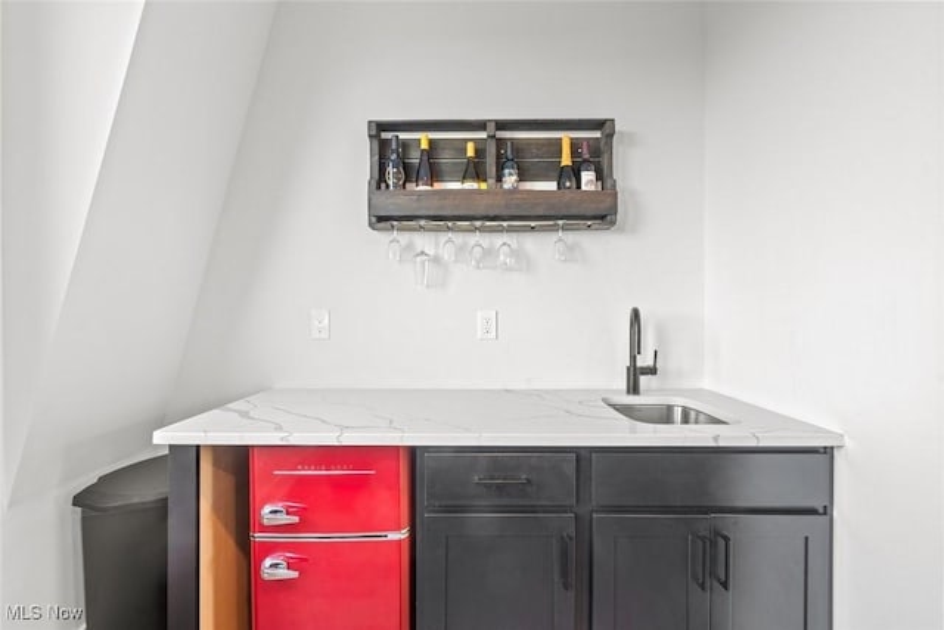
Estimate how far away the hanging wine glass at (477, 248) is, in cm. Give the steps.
Edges: (481, 224), (473, 267)
Real span ≈ 16.2 cm
Apparent span = √((481 - 473)² + (267 - 224)²) = 44 px
Focal length ≈ 550 px
Depth = focal length · real span / apparent span = 550 · 16.2 / 44 = 202.5 cm
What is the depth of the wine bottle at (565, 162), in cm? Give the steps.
Edges: (567, 134), (567, 189)
Real span ≈ 19.7 cm
Apparent span = 189 - 134 = 55 px
Depth = focal length · real span / apparent span = 550 · 19.7 / 55 = 197.0 cm
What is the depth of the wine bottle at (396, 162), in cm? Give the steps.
Edges: (394, 134), (394, 190)
Real span ≈ 19.8 cm
Apparent span = 190 - 134 = 56 px
Depth = focal length · real span / apparent span = 550 · 19.8 / 56 = 194.5 cm
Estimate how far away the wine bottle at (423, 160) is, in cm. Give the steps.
Edges: (424, 133), (424, 188)
Real span ≈ 19.6 cm
Apparent span = 188 - 133 = 55 px
Depth = focal length · real span / apparent span = 550 · 19.6 / 55 = 196.0 cm
